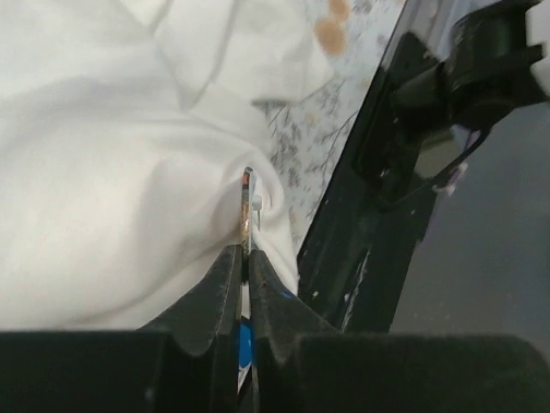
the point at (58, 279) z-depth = 170 millimeters.
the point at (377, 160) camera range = 430 millimeters.
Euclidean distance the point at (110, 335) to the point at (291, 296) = 69 millimeters.
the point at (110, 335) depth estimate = 33 millimeters.
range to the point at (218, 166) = 198 millimeters.
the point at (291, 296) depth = 99 millimeters.
